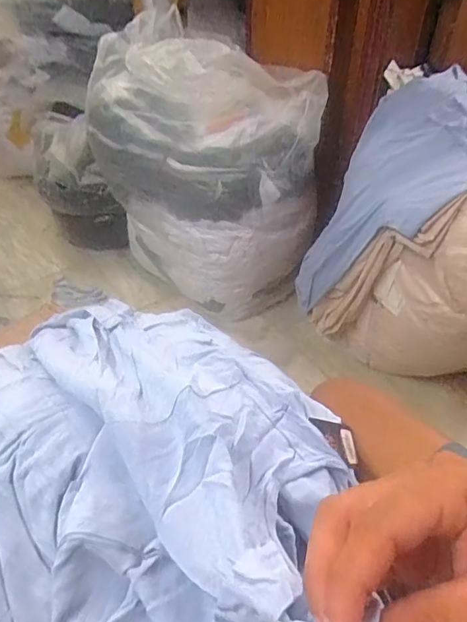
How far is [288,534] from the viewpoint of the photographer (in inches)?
13.54

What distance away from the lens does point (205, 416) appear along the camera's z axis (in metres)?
0.368

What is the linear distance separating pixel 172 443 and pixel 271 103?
0.955 meters

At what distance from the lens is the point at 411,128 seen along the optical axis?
1105 mm

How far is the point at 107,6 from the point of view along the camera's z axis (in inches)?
55.20

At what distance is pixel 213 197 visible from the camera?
1.151 metres

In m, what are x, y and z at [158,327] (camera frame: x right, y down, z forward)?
(-0.089, 0.020, 0.575)

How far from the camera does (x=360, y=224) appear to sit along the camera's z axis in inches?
43.06

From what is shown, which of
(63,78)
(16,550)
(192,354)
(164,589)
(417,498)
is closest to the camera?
(417,498)

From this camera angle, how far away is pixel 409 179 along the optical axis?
1035 mm

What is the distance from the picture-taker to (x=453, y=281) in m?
0.973

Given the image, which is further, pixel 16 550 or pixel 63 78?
pixel 63 78

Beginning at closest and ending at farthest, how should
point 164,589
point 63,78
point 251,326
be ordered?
point 164,589 → point 251,326 → point 63,78

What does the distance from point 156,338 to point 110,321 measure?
5.9 cm

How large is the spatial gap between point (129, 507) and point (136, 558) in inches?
1.39

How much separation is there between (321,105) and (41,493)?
1.037m

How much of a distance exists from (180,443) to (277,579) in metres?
0.129

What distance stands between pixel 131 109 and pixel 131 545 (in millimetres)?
1033

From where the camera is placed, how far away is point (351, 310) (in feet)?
3.972

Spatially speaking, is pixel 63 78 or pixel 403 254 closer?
pixel 403 254

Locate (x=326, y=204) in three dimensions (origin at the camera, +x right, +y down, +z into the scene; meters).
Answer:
(0.240, -0.274, 1.271)

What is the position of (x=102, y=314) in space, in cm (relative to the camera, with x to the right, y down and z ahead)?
(-15.4, 0.4, 57.0)

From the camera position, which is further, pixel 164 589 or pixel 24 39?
pixel 24 39
